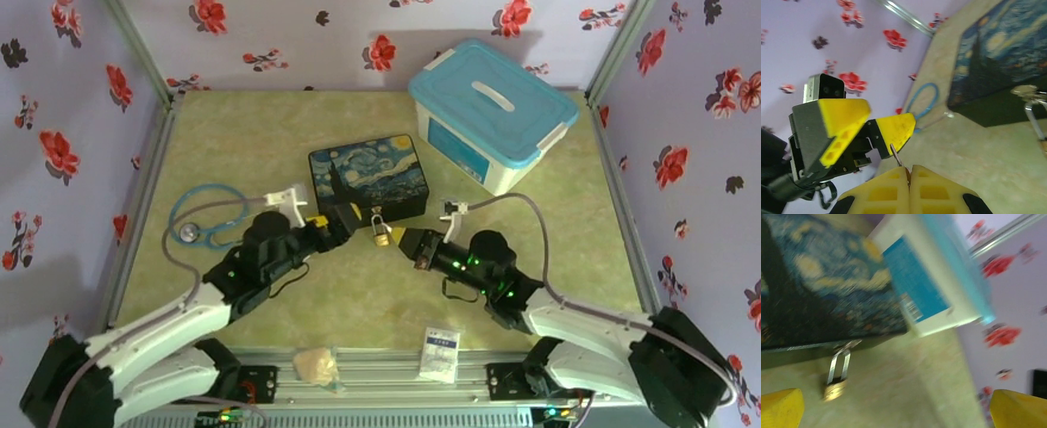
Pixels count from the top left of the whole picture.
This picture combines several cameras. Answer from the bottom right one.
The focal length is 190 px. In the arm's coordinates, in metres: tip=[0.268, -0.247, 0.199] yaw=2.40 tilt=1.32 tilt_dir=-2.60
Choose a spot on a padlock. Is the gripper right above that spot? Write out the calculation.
Padlock: at (835, 387)
Where the gripper would land: (803, 416)
Error right in the picture ~ 0.055 m
Error up in the picture ~ 0.055 m
Picture right, in the arm's axes = (cos(yaw), sin(yaw)) = (cos(2.40), sin(2.40)) = (-0.737, 0.675)
Picture up, in the arm's axes = (-sin(yaw), cos(yaw)) = (-0.675, -0.737)
Move = error right * picture right + error up * picture up = 0.055 * (-0.737, 0.675) + 0.055 * (-0.675, -0.737) = (-0.078, -0.003) m
New position = tip + move = (0.268, -0.247) + (-0.078, -0.003) = (0.190, -0.250) m
Distance to move = sqrt((-0.078)**2 + (-0.003)**2) = 0.078 m
Lined up (within 0.02 m)? 0.078 >= 0.02, so no
